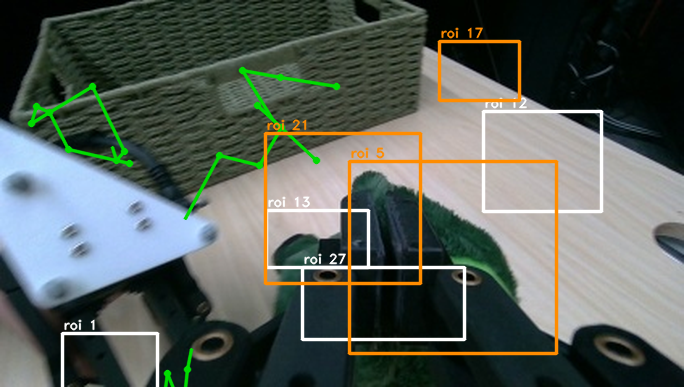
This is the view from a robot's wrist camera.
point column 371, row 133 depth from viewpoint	423 mm.
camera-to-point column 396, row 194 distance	108 mm.
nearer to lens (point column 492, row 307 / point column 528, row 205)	Point column 492, row 307.
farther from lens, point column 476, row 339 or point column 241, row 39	Point column 241, row 39.
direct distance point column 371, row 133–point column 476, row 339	383 mm.
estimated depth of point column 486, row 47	1428 mm.
